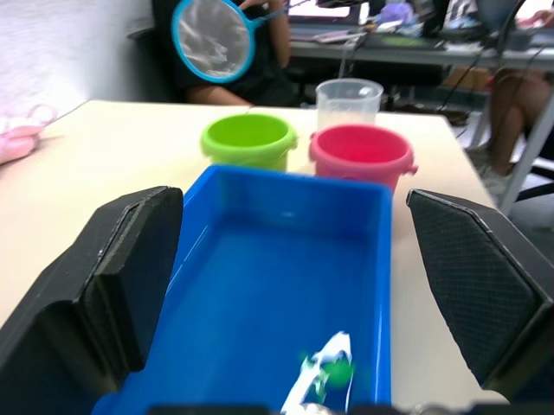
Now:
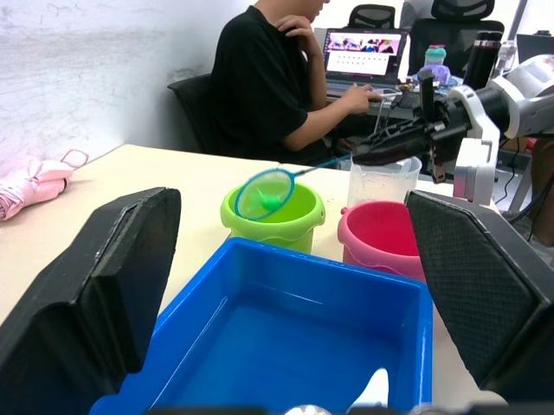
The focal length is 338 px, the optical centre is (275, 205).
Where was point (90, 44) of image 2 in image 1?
out of view
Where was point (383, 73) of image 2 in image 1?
[345, 14]
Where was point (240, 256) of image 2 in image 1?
[221, 180]
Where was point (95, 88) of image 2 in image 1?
[51, 40]
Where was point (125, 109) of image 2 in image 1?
[86, 62]
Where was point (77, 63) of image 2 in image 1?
[26, 12]
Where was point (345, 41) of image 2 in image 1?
out of view
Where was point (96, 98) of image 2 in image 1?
[53, 51]
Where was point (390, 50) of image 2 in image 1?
out of view
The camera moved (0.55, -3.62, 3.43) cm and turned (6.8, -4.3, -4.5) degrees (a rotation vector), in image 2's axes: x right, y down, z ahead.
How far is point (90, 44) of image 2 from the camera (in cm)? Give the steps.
Match in image 1: out of view, so can't triangulate
Depth ≈ 70.6 cm
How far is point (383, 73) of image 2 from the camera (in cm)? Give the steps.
Match in image 1: (345, 14)
Lens distortion: small
With the camera's turn undone = (345, 14) rotated by (-6.8, 4.3, 4.5) degrees = (380, 67)
Disparity in y = 67 - 73 = -6 px, too small to triangulate
Depth ≈ 121.7 cm
